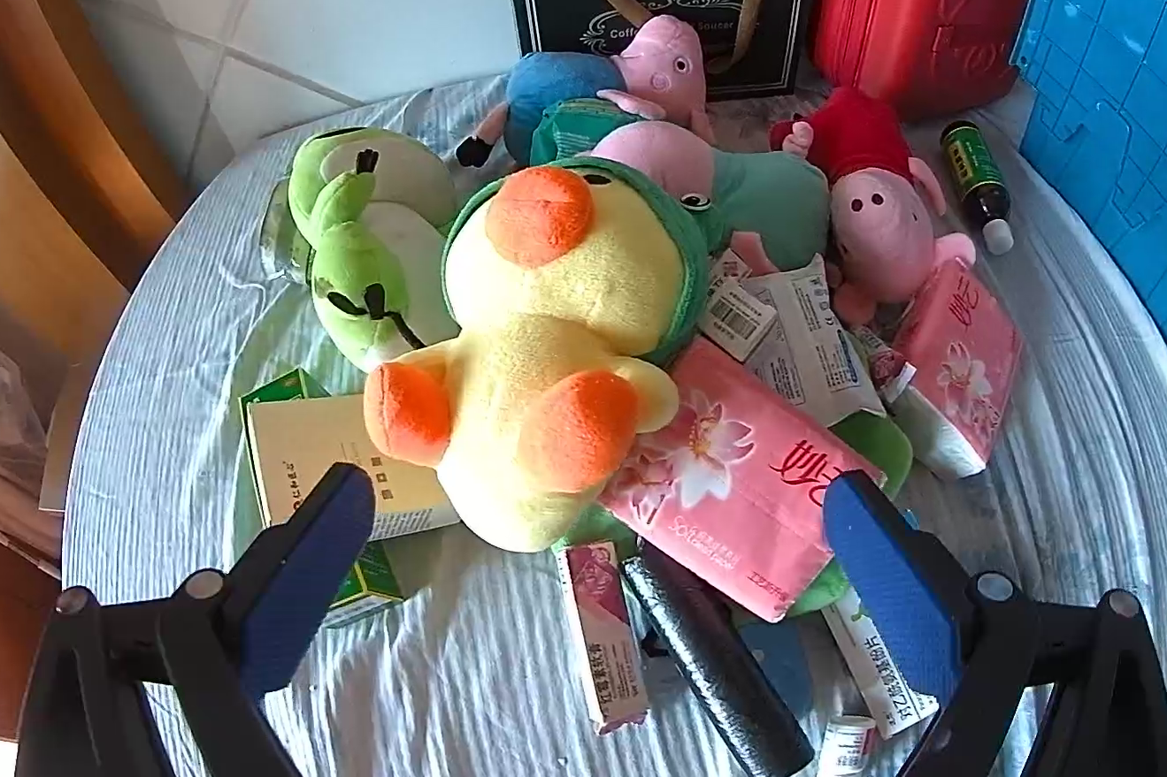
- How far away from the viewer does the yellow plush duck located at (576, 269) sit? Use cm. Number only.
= 20.9
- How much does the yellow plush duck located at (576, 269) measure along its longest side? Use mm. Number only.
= 163
